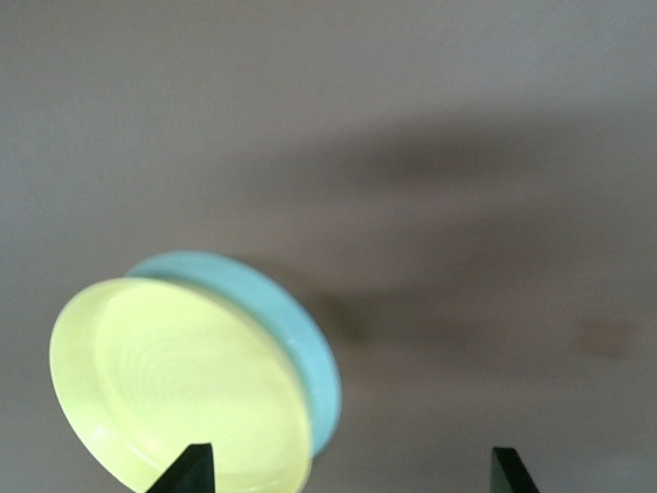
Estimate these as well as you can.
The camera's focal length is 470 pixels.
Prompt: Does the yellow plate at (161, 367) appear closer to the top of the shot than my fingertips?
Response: Yes.

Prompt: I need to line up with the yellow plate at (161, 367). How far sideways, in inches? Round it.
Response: Best guess: 5 in left.

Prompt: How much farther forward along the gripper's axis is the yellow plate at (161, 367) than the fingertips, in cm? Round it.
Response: Something like 13 cm.

